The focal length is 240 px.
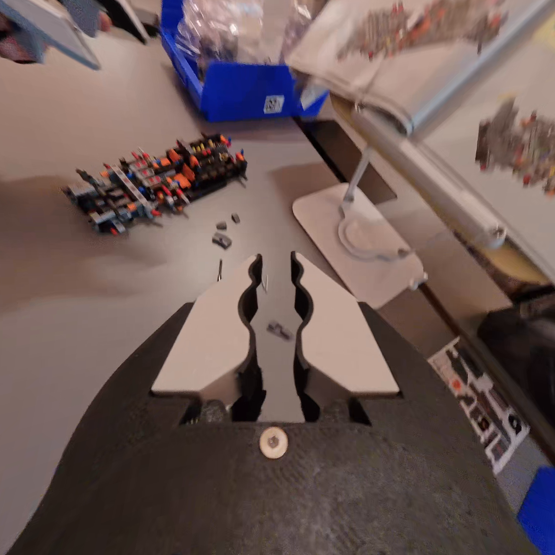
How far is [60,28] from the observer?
15.6cm

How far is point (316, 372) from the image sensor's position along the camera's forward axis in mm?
69

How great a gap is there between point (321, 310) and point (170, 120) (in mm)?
494

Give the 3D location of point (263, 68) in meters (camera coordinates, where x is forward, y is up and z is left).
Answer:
(0.402, 0.351, 0.023)

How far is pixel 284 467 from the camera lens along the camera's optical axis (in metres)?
0.046

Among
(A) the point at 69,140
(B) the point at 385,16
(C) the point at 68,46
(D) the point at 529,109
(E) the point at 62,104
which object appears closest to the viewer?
(C) the point at 68,46

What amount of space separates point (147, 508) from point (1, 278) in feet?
1.163

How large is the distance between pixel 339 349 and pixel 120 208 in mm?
357

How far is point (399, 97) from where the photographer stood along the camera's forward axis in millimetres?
237

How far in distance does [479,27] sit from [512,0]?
0.026 m

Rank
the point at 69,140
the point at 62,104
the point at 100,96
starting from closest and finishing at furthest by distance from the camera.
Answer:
1. the point at 69,140
2. the point at 62,104
3. the point at 100,96

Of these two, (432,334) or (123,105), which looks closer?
(432,334)

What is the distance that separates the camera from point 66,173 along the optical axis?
0.332 metres

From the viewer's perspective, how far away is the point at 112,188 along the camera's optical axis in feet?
1.079

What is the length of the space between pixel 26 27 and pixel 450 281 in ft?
1.902

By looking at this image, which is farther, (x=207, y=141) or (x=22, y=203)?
(x=207, y=141)

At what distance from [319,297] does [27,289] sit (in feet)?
1.095

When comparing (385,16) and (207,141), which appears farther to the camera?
(207,141)

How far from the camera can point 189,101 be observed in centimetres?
46.4

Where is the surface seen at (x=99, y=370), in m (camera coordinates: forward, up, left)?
(0.246, -0.097, 0.184)

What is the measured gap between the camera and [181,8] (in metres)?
0.442

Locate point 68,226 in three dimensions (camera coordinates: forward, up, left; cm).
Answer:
(30.1, 6.4, 26.4)

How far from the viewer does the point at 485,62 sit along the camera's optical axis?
22.7 cm
